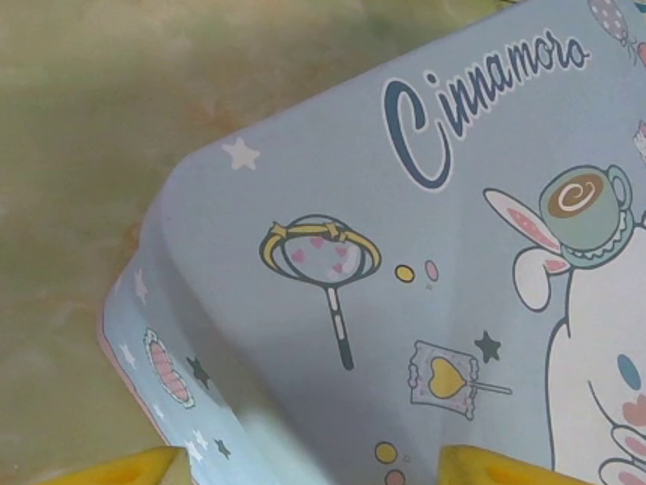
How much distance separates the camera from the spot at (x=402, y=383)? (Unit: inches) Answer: 3.9 inches.
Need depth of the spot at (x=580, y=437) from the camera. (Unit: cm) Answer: Around 11.6 centimetres.
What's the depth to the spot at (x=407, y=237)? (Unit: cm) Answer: 10.9 centimetres.
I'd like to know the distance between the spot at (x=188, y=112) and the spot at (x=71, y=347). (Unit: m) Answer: I'd say 0.080 metres.
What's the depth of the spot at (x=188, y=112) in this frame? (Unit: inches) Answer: The camera is 7.2 inches from the spot at (x=188, y=112).
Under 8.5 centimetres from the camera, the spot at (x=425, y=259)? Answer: no
